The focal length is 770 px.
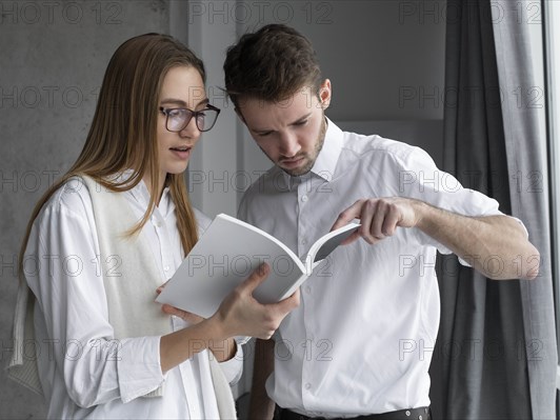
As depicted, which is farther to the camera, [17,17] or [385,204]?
[17,17]

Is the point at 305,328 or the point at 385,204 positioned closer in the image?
the point at 385,204

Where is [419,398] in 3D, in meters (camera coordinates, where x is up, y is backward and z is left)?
(-0.45, -1.84, -0.33)

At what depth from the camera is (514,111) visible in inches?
103

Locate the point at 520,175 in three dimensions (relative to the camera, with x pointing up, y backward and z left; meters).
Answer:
(0.12, -2.59, -0.81)

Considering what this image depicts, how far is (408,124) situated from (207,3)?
1.12m

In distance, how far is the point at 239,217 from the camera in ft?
6.94

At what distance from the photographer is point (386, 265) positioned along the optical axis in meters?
1.86

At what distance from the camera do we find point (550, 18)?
282cm

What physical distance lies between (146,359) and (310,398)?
1.56 feet

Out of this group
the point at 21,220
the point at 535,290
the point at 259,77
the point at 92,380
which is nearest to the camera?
the point at 92,380

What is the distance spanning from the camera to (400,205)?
5.23 feet

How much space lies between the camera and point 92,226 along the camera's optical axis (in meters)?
1.58

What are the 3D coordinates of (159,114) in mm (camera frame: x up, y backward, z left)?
(211, -1697, 265)

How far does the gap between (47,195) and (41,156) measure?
7.15ft

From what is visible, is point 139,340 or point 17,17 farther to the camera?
point 17,17

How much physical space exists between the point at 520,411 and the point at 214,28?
7.10ft

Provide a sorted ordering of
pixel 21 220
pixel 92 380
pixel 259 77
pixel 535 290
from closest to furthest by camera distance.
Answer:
pixel 92 380 → pixel 259 77 → pixel 535 290 → pixel 21 220

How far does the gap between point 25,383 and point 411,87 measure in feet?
8.87

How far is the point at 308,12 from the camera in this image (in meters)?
3.99

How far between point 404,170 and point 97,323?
2.66ft

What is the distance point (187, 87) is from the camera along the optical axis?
5.69ft

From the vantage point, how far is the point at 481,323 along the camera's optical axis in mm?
2893
